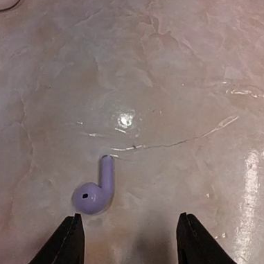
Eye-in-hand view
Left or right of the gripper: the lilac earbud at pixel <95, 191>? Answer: left
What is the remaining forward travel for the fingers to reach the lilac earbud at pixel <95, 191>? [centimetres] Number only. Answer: 2.2
